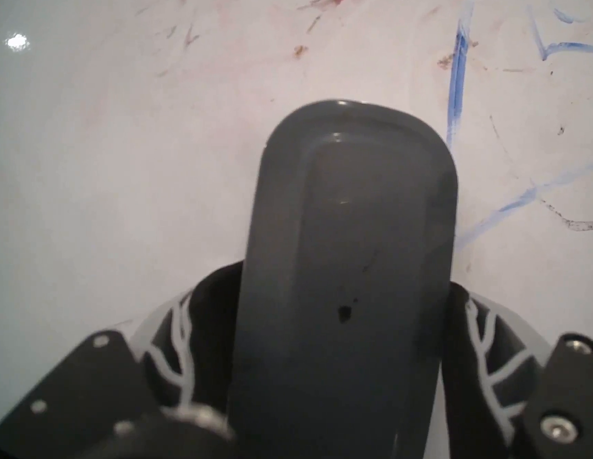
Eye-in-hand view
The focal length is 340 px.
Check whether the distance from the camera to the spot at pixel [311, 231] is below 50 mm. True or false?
false
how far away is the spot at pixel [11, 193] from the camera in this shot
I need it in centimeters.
~10.5 cm
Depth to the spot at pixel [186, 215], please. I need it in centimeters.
~10.9 cm
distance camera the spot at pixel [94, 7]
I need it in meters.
~0.104 m
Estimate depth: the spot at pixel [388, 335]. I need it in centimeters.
~9.2 cm
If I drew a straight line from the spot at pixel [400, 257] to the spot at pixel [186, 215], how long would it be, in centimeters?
~6.7 cm
